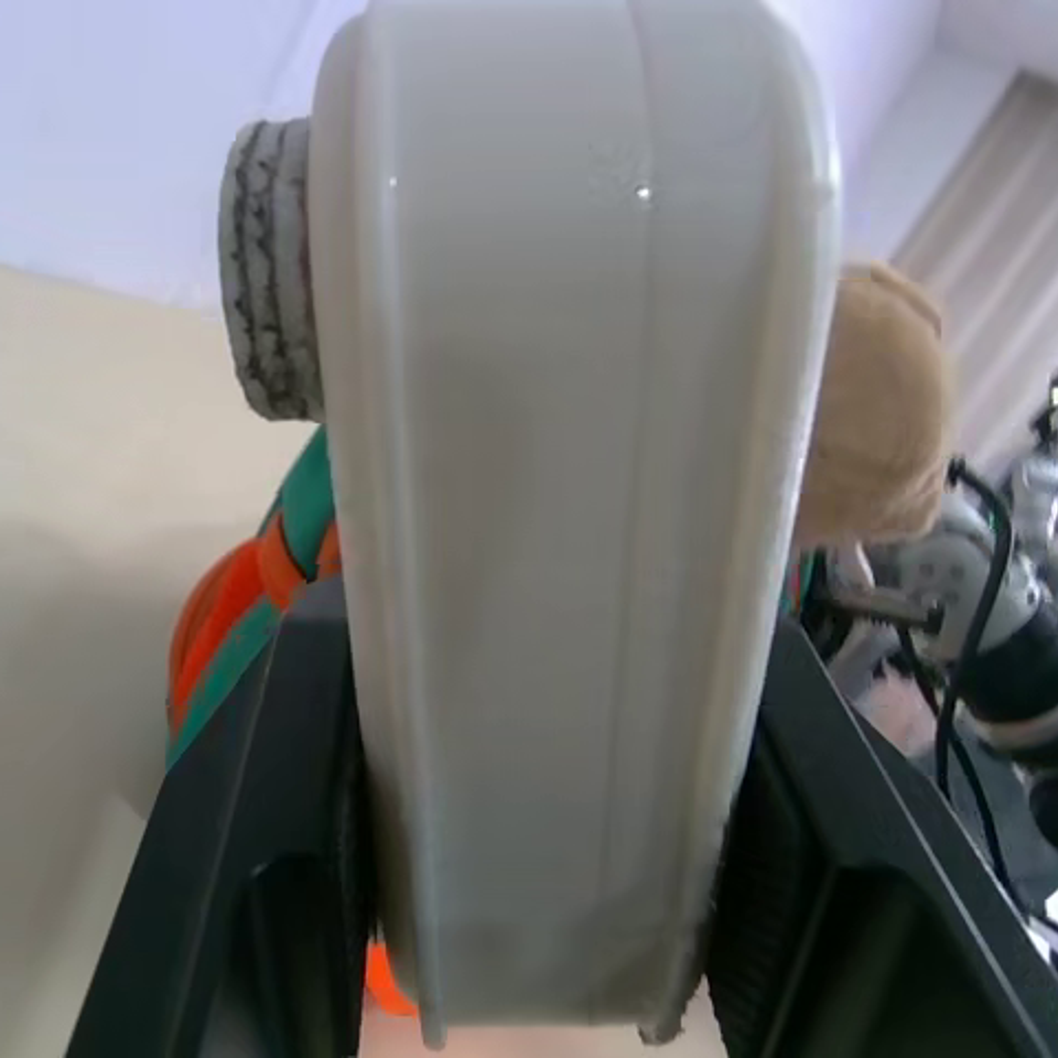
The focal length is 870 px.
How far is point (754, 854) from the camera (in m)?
0.062
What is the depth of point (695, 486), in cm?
5.7
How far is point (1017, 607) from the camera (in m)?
0.355
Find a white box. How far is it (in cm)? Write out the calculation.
Position in the image: (567, 508)
Edges: (340, 521), (790, 521)
Size in pixels = 790 - 340 = 450 px
Actual size: about 3.0 cm
Depth = focal length * actual size / size in pixels = 870 * 3.0 / 450 = 5.8 cm
